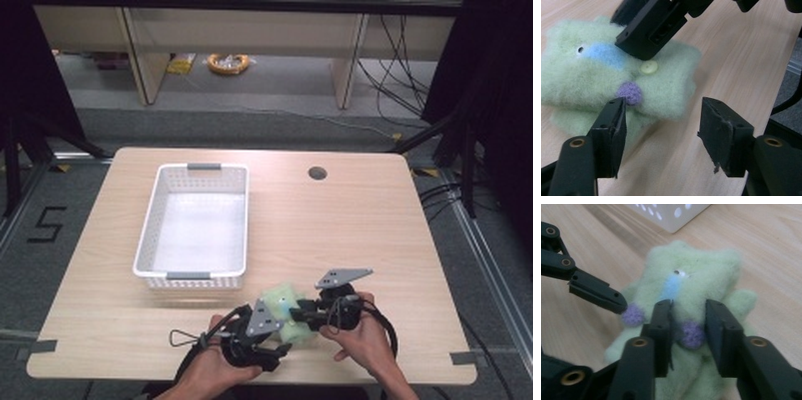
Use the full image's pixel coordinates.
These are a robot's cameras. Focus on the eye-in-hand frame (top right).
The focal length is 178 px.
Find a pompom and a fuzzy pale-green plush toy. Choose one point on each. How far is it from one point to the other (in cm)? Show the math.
Pompom: at (629, 92), depth ≈ 9.3 cm
Fuzzy pale-green plush toy: at (578, 77), depth ≈ 9.3 cm
Offset in the image plane ≈ 2.8 cm
Depth offset = 9.3 − 9.3 = 0.0 cm
Distance = √(offset in the image plane² + depth offset²) = √(2.8² + 0.0²) = 2.8 cm
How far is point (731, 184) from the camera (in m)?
0.12
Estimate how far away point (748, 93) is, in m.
0.15
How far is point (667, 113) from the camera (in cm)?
9.6
